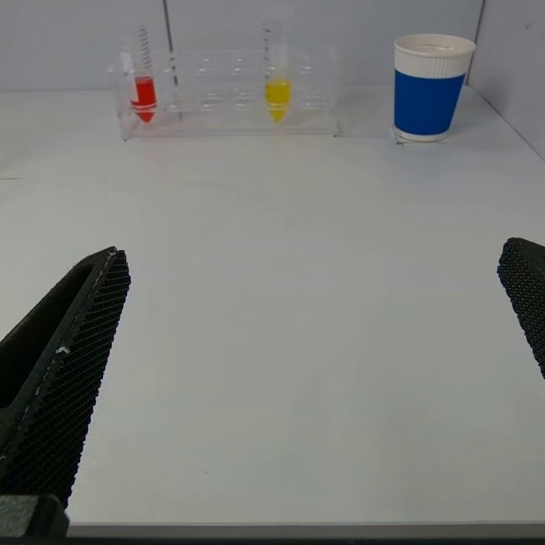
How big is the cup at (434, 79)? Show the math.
Actual span ~ 11.3 cm
Edge pixels: (433, 141), (435, 34)
Span in pixels = sqrt((435 - 433)**2 + (141 - 34)**2) = 107 px
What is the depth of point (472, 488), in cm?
21.2
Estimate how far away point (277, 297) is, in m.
0.318
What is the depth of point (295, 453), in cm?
22.8
